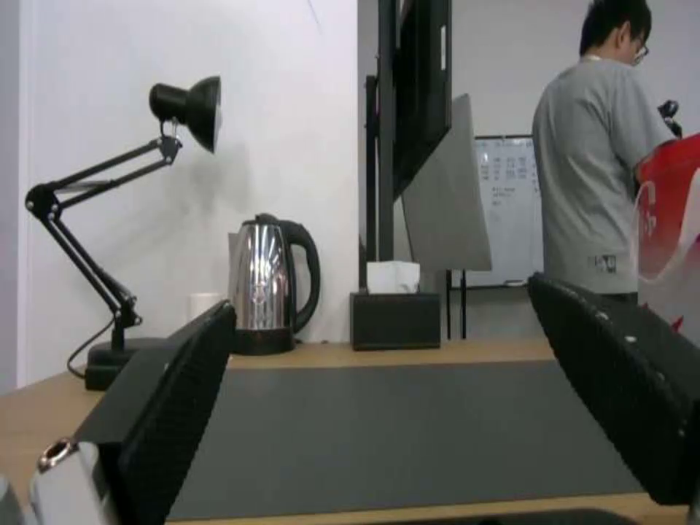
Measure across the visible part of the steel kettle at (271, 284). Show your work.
True size ≈ 20.1 cm
Edge pixels: (229, 284), (319, 284)
Apparent size = 319 − 229 = 90 px
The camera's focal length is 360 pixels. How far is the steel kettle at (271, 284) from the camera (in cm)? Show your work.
Distance from the camera = focal length × true size / apparent size = 360 × 20.1 / 90 = 80.4 cm
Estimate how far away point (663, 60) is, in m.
2.966
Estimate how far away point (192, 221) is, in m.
0.892
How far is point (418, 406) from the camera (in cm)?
44.1
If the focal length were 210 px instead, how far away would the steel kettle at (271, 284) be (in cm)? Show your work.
Distance from the camera = focal length × true size / apparent size = 210 × 20.1 / 90 = 46.9 cm
